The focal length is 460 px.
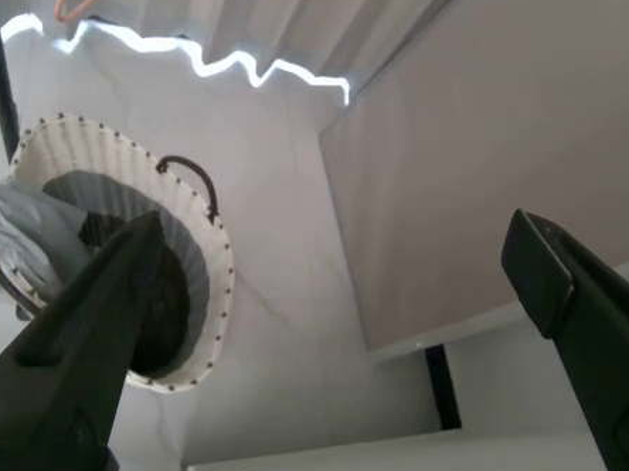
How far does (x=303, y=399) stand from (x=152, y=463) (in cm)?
41.1

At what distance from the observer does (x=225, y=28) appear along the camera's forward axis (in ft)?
4.680

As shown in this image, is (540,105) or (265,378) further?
(265,378)

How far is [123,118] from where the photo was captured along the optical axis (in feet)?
4.382

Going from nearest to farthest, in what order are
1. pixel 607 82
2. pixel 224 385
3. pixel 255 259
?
pixel 607 82 → pixel 224 385 → pixel 255 259

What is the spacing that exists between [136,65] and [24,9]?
0.325 m

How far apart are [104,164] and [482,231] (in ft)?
2.783

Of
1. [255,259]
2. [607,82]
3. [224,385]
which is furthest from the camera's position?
[255,259]

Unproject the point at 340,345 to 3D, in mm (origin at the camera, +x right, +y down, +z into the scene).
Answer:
(77, 325, 1358)

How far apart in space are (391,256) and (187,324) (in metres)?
0.611

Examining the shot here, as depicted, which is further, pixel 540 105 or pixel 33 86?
pixel 33 86

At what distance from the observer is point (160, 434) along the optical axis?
106.8 centimetres

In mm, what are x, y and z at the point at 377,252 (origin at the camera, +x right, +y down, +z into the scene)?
(187, 50, 1378)

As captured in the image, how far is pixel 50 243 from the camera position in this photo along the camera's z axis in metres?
0.748

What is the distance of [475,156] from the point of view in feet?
3.704

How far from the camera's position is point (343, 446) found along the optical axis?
1.176 meters

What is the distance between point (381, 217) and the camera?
1.378m

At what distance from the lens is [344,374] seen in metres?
1.328

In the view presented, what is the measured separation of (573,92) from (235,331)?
38.09 inches

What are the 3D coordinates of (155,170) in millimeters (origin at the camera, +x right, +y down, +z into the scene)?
(-294, -121, 839)

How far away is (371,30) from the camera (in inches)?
59.36

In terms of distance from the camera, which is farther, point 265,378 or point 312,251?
point 312,251

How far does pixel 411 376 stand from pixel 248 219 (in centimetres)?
69.5
